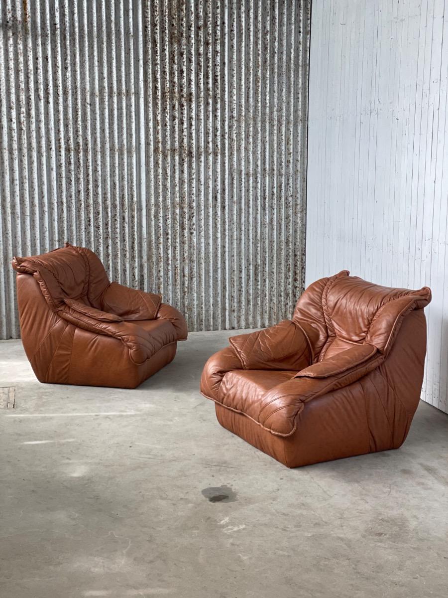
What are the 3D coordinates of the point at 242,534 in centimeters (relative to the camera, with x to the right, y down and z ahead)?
(8, 101, 292)

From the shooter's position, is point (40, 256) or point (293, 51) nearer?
point (40, 256)

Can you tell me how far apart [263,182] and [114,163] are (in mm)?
1447

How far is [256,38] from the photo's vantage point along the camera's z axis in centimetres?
645

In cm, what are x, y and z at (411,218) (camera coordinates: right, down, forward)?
(132, -57, 481)

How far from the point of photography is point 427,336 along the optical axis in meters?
4.60

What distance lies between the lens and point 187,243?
6.64 meters

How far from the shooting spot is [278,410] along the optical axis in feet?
11.4

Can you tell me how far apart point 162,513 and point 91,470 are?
62 cm

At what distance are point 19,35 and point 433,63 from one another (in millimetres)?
3616

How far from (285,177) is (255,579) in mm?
4771

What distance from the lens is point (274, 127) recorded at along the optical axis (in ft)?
21.9

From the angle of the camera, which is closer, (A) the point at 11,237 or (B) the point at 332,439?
(B) the point at 332,439

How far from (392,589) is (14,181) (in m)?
4.98

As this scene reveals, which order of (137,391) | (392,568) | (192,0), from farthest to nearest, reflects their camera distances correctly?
(192,0) → (137,391) → (392,568)

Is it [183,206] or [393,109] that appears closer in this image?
[393,109]

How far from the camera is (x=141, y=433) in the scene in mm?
4102

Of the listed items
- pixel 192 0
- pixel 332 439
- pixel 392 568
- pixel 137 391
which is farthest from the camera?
pixel 192 0

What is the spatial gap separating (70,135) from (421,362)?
3968 millimetres

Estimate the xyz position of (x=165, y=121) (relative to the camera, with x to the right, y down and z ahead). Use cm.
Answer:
(-56, -167, 643)

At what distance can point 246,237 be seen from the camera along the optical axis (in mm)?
6750

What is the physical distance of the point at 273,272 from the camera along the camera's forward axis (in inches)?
270

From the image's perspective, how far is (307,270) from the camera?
6844mm
